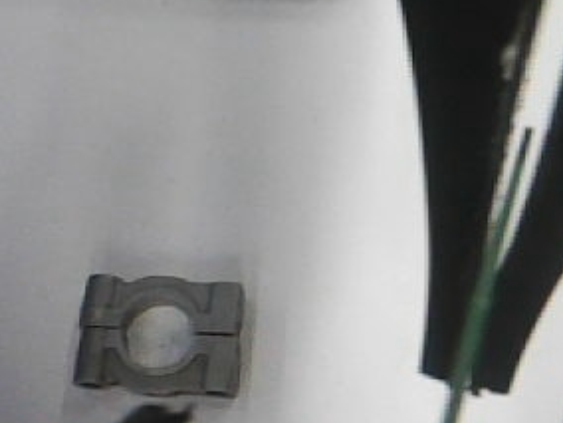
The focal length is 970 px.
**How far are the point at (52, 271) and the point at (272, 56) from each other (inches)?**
approximately 4.6 inches

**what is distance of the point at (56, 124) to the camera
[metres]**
approximately 0.374 metres

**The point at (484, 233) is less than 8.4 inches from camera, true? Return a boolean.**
true

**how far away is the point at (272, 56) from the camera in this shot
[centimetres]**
approximately 38.1 centimetres

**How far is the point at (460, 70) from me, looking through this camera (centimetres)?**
approximately 13.0 centimetres

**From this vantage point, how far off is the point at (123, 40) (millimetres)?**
approximately 388 millimetres

